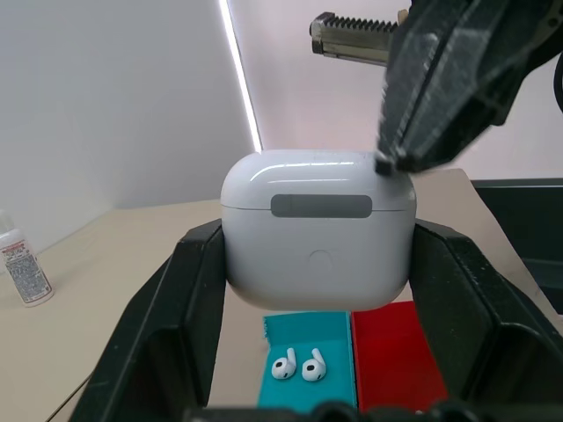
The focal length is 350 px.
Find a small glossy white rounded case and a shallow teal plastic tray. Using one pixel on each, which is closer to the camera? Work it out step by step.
Small glossy white rounded case: pixel (318, 228), depth ≈ 8.6 cm
Shallow teal plastic tray: pixel (309, 347), depth ≈ 28.1 cm
Depths: 8.6 < 28.1
Closer: small glossy white rounded case
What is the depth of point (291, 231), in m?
0.086
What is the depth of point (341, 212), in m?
0.084
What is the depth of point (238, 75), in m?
1.188
